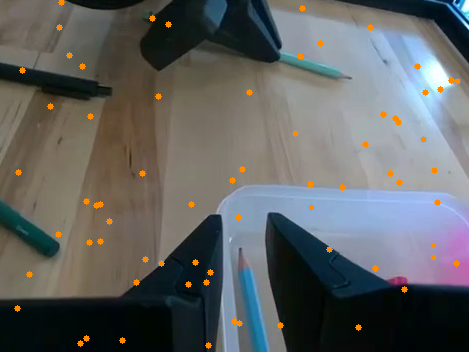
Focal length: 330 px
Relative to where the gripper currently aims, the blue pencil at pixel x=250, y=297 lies 0.007 metres to the right and 0.052 metres down.
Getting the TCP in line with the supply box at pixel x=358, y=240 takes 0.069 metres to the right and 0.042 metres down.
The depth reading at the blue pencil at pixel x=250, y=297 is 0.151 metres.
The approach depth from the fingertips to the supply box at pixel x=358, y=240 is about 0.058 metres.
